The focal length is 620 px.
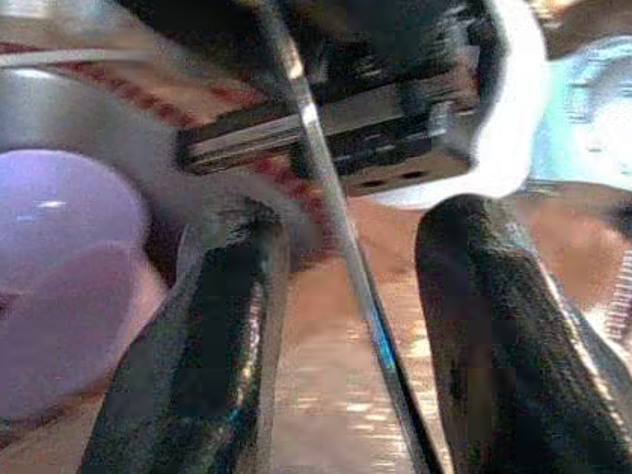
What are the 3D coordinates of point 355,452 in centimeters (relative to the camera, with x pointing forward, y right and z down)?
(22.7, 1.4, 7.8)

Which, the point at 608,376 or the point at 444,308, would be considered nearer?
the point at 608,376

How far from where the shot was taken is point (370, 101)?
12.4cm

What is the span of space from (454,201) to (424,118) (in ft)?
0.102

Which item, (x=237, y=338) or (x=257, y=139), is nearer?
(x=237, y=338)

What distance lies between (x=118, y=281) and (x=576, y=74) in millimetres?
274

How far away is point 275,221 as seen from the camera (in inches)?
3.65

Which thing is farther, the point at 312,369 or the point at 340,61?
the point at 312,369

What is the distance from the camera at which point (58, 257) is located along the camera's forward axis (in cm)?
43.4

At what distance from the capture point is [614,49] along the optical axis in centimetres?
20.7

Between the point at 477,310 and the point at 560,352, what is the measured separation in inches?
0.45

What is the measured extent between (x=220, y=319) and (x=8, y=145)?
1.602ft

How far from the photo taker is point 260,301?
71 millimetres

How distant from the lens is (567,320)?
0.218 feet

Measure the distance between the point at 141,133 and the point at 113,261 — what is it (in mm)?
153

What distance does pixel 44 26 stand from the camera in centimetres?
54.9

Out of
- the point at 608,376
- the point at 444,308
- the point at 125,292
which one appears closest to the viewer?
the point at 608,376

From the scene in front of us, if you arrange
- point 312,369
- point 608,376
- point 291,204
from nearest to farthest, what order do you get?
point 608,376
point 312,369
point 291,204

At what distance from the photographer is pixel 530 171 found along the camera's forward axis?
0.632 feet

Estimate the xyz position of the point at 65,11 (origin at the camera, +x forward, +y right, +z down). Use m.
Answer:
(0.524, -0.223, -0.201)

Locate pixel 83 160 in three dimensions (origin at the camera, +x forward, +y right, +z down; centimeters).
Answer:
(49.4, -19.1, -6.3)

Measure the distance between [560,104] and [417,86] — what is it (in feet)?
0.343

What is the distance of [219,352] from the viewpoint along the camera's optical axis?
64 mm
